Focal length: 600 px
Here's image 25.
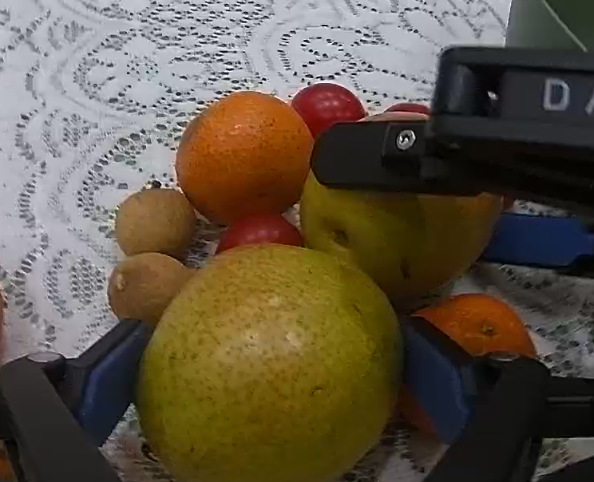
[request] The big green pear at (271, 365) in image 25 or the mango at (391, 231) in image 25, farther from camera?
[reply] mango
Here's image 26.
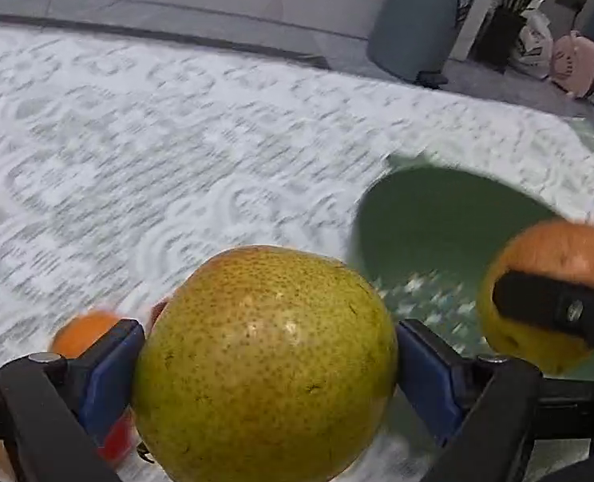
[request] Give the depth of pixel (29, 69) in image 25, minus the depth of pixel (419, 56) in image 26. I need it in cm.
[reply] -147.1
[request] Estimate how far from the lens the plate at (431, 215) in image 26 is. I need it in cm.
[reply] 37.3
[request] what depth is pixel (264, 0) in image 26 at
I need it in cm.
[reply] 171.5
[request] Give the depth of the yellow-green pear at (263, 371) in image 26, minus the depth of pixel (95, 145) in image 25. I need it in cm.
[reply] -11.1
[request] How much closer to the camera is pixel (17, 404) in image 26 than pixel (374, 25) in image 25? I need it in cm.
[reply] 23.5
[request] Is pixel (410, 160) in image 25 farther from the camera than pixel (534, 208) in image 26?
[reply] No
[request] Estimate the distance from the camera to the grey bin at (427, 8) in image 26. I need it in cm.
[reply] 161.5
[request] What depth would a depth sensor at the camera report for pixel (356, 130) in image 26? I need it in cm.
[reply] 54.4
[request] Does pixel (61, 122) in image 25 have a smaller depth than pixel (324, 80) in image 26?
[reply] Yes
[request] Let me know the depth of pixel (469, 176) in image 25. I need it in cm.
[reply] 12.2
